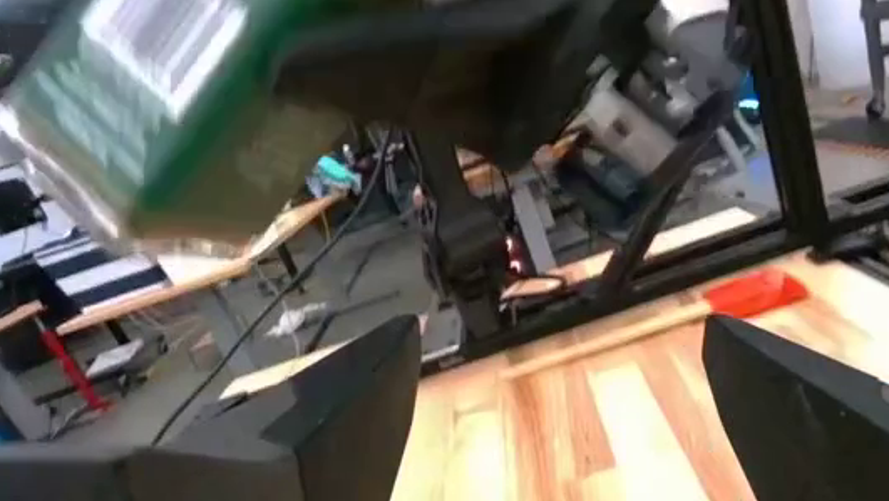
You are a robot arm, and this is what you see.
Question: To point the jaws dead-on at the jar at (x=168, y=59), how much should they move horizontally and vertically in the gripper's own frame?
Answer: Left by 77 millimetres / up by 54 millimetres

Question: How far in the gripper's pointing direction does the jar at (x=168, y=59) lie beyond the fingertips?
Answer: ~10 millimetres

